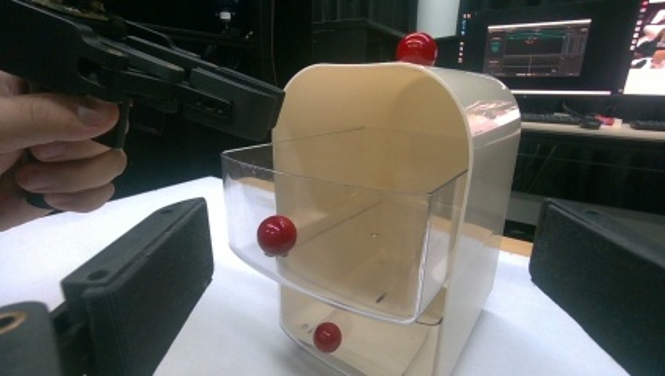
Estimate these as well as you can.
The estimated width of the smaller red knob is 1.6 cm.
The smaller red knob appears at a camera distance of 20.2 cm.
